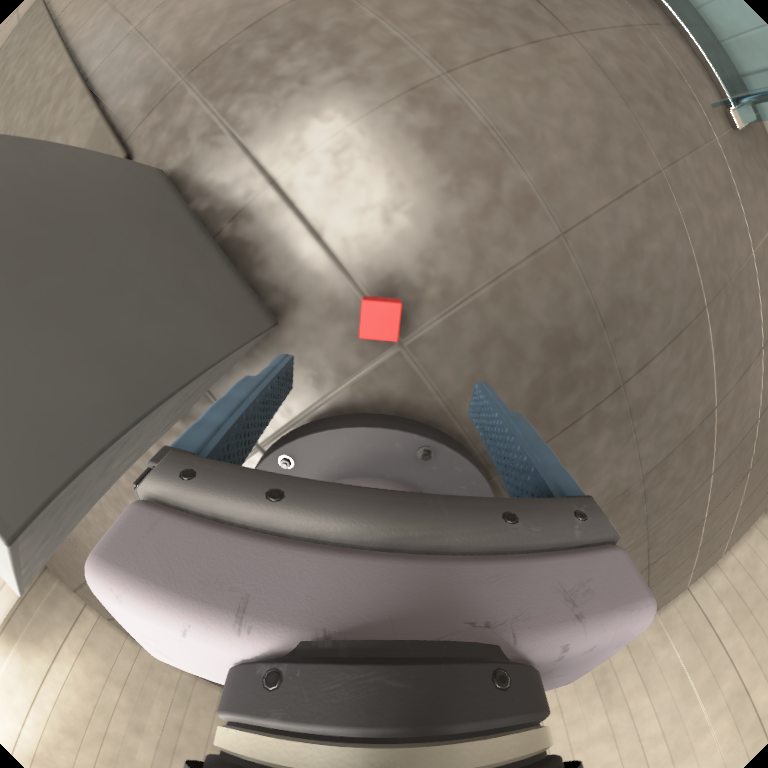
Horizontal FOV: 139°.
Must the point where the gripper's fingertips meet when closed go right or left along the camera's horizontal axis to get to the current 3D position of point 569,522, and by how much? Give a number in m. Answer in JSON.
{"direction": "right", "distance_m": 0.051}

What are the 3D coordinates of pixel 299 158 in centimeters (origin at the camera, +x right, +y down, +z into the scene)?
(-11.6, -31.0, 34.9)

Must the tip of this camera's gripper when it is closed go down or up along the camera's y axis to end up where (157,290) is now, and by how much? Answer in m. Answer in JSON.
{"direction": "up", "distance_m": 0.085}

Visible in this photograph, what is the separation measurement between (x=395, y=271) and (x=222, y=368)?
25.6 cm

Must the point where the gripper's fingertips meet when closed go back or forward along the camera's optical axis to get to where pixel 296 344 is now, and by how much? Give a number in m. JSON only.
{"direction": "forward", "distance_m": 0.240}

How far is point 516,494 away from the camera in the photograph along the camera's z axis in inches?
5.00

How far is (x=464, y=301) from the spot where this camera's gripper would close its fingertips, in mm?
271

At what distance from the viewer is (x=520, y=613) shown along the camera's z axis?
0.146 ft

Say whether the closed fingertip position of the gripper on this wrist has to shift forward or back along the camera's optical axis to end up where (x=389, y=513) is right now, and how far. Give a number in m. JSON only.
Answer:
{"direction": "back", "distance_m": 0.139}

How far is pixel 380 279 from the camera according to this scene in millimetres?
415

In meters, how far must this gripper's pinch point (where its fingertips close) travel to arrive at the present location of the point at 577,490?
0.136

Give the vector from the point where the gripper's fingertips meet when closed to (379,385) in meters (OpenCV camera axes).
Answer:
(-0.007, 0.002, 0.264)

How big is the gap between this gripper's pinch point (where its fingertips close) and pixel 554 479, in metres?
0.126

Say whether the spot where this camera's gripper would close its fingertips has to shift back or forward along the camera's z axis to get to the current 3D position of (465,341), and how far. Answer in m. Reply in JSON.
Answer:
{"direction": "forward", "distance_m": 0.239}

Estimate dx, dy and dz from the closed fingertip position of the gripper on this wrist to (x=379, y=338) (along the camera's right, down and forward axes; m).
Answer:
(-0.006, -0.058, 0.187)

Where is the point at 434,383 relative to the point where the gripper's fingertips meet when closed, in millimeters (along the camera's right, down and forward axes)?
(76, -1, 263)

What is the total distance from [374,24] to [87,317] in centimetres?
54.6

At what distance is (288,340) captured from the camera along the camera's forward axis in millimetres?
446

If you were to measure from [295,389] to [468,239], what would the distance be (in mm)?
335

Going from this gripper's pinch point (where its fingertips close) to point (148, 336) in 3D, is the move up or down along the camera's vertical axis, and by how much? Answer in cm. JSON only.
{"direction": "up", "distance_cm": 3.7}
